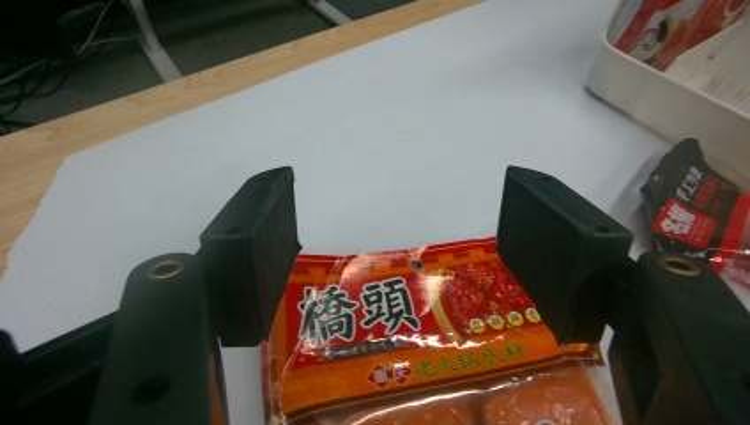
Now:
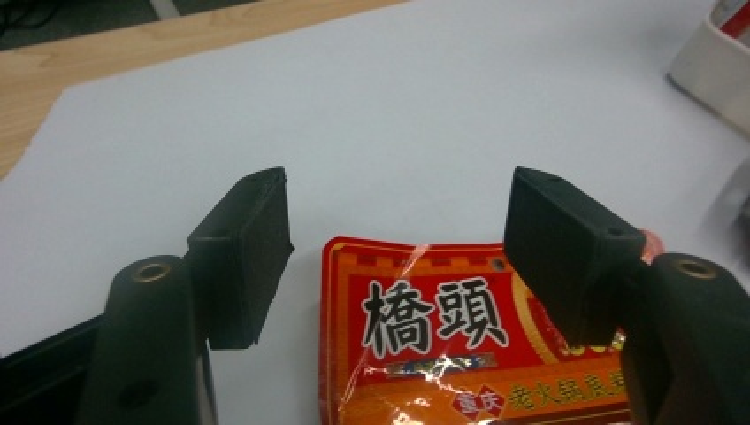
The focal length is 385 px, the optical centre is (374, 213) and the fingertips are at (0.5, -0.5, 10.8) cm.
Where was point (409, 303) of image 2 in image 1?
[338, 302]
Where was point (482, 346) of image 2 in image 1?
[397, 331]
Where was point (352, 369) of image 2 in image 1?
[289, 356]
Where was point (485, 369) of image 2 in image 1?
[399, 349]
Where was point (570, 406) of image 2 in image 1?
[464, 372]
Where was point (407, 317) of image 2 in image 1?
[336, 313]
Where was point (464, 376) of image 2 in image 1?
[380, 355]
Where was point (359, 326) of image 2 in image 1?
[296, 323]
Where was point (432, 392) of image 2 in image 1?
[353, 369]
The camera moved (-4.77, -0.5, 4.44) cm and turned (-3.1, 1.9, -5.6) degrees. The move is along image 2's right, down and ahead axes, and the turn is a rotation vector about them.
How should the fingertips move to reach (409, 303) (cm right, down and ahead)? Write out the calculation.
In image 1: (338, 302)
Lens distortion: small
Corrected for the turn = (338, 302) rotated by (3.1, -1.9, 5.6) degrees = (318, 276)
Shift in x = 318 - 409 = -91 px
Pixels from centre = 318 - 374 = -56 px
Depth = (focal length * move right - pixels from centre * move ahead) / shift = (385 * (-4.77) - (-56) * 4.44) / (-91) = (-1836.45 - (-248.64)) / (-91) = -1587.81 / (-91) = 17.4 cm
Right of the camera = (x - centre x) * depth / focal length = (409 - 374) * 17.4 / 385 = 1.6 cm
Down from the camera = (y - centre y) * depth / focal length = (303 - 213) * 17.4 / 385 = 4.1 cm
From the fingertips = (right, down, depth) - fingertips = (1.6, 4.1, 17.4) - (0.5, -0.5, 10.8) = (1.1, 4.6, 6.6) cm
Between the fingers? no
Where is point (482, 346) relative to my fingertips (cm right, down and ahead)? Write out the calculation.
In image 1: (397, 331)
Lens distortion: small
Corrected for the turn = (397, 331) rotated by (3.1, -1.9, 5.6) degrees = (374, 310)
Shift in x = 374 - 482 = -108 px
Pixels from centre = 374 - 374 = 0 px
Depth = (focal length * move right - pixels from centre * move ahead) / shift = (385 * (-4.77) - 0 * 4.44) / (-108) = (-1836.45 - 0) / (-108) = -1836.45 / (-108) = 17.0 cm
Right of the camera = (x - centre x) * depth / focal length = (482 - 374) * 17.0 / 385 = 4.8 cm
Down from the camera = (y - centre y) * depth / focal length = (346 - 213) * 17.0 / 385 = 5.9 cm
From the fingertips = (right, down, depth) - fingertips = (4.8, 5.9, 17.0) - (0.5, -0.5, 10.8) = (4.3, 6.4, 6.2) cm
Between the fingers? no
